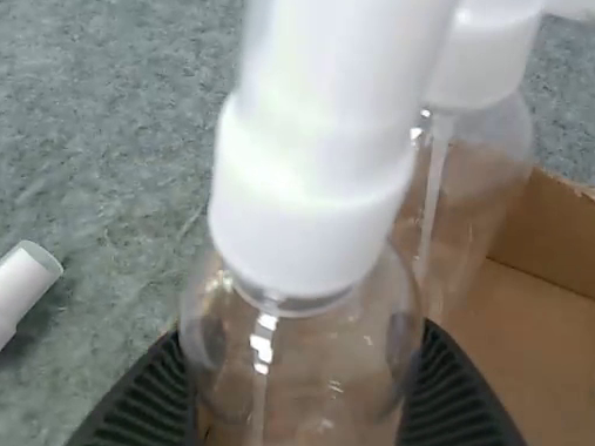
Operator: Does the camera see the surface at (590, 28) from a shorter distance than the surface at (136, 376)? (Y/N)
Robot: N
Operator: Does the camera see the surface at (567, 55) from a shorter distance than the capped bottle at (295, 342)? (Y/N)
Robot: N
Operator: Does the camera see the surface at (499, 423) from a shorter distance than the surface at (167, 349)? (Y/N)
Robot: Y
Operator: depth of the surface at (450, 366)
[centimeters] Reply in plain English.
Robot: From the lens, the surface at (450, 366) is about 10.2 cm away.
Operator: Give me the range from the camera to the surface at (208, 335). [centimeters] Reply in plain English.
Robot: Along the camera's viewing axis, the surface at (208, 335) is 9.9 cm out.
